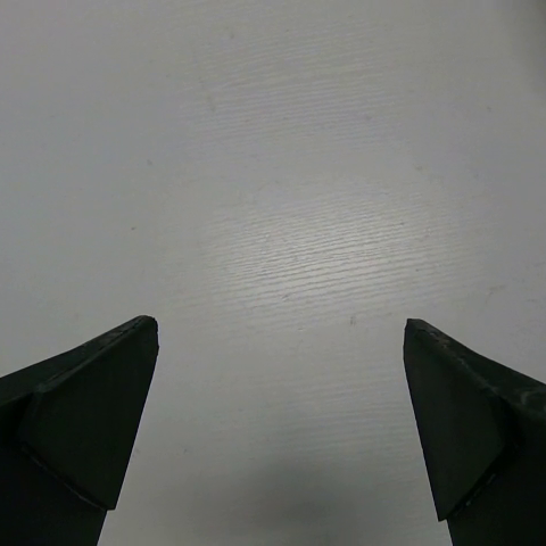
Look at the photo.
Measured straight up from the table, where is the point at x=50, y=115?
roughly 0 millimetres
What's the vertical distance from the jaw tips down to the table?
roughly 163 millimetres
